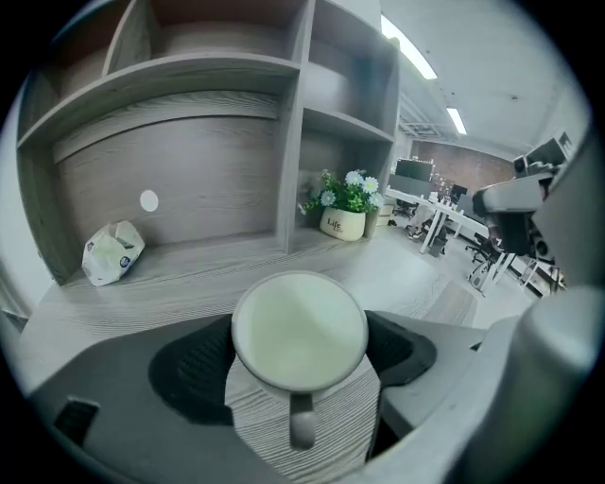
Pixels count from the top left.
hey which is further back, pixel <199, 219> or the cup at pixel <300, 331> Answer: Pixel <199, 219> is farther.
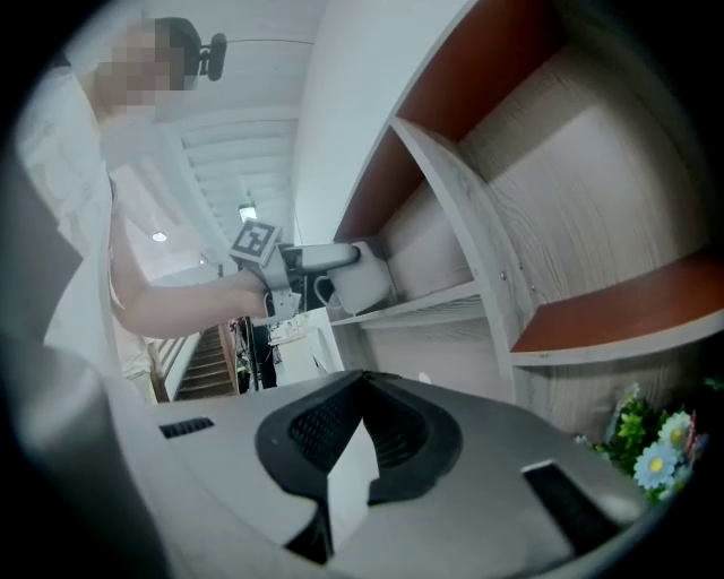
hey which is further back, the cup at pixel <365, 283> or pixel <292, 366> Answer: Pixel <292, 366> is farther.
